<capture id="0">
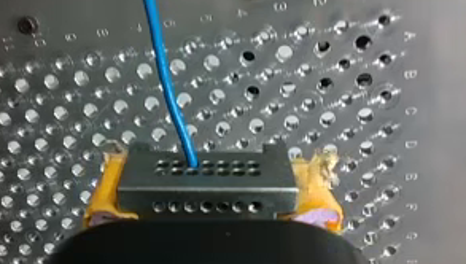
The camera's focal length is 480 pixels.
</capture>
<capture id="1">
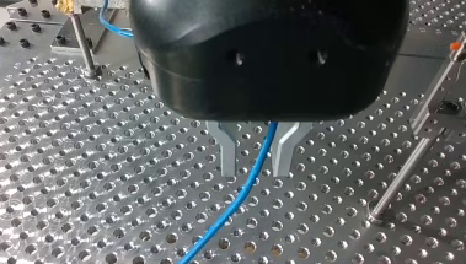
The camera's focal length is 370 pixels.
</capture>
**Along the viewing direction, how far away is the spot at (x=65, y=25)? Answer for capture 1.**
45 centimeters

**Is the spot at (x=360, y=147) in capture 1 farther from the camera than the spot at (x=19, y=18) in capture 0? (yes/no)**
yes

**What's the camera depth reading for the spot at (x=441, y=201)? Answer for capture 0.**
30 centimeters

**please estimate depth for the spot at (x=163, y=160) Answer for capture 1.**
33 centimeters

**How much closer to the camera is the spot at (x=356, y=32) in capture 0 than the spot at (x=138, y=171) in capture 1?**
5 centimeters

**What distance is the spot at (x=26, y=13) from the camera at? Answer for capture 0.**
28 centimeters

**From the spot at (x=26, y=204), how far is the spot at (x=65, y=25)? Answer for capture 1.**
24 centimeters

